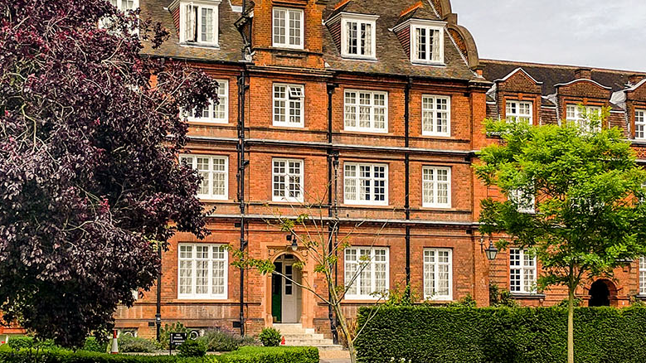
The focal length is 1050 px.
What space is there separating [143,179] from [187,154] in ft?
58.9

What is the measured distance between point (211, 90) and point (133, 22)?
2.33 meters

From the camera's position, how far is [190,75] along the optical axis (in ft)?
76.8

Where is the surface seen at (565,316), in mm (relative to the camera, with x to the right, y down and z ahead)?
(6958, 3849, 30243)

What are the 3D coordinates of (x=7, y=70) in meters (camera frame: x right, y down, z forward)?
(-5.88, -2.07, 19.42)

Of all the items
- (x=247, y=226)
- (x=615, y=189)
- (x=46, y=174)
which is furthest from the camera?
(x=247, y=226)

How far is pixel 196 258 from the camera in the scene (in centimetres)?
3975

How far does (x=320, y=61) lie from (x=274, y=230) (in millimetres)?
7021

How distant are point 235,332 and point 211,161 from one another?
21.4 ft

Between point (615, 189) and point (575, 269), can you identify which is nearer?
point (615, 189)

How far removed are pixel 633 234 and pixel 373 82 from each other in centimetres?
1818

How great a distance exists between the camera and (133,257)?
19620mm

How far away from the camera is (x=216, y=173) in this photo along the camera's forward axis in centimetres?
4021

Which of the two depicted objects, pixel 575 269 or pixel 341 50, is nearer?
pixel 575 269

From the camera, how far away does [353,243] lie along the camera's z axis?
4178 centimetres

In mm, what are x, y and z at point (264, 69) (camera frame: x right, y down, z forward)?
(-2300, -4387, 40665)

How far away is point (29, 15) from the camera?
792 inches

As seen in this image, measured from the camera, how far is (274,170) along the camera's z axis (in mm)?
40995

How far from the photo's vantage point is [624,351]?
102 ft

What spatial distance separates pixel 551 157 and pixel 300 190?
53.8 feet

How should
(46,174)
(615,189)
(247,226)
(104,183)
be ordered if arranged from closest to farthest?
1. (46,174)
2. (104,183)
3. (615,189)
4. (247,226)

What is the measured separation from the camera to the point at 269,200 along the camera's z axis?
40.7m

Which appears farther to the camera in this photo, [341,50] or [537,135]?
[341,50]
